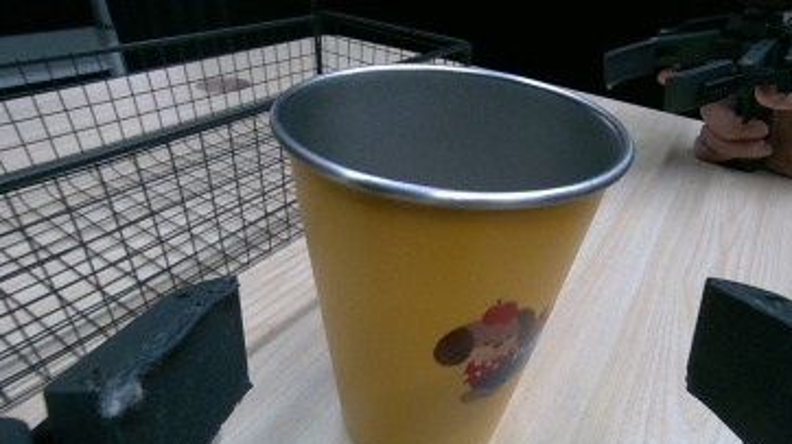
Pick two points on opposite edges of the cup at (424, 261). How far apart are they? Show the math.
Actual span: about 6.6 cm
Edge pixels: (318, 288), (590, 221)
Span in the image = sqrt((590 - 318)^2 + (288 - 221)^2) = 280 px
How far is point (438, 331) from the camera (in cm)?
10.8
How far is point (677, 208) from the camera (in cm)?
32.2
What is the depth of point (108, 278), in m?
0.225
